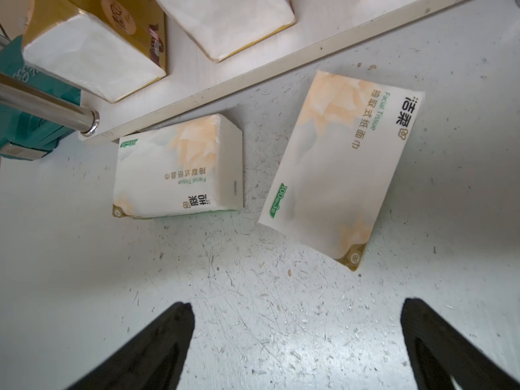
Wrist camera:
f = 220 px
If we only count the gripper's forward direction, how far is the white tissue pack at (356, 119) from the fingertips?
12.0 centimeters
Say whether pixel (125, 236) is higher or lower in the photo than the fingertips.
higher
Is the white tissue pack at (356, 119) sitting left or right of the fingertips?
right
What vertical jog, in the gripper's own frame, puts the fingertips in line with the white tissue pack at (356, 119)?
up 5.7 centimeters
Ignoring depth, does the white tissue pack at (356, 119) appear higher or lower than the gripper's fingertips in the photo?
higher
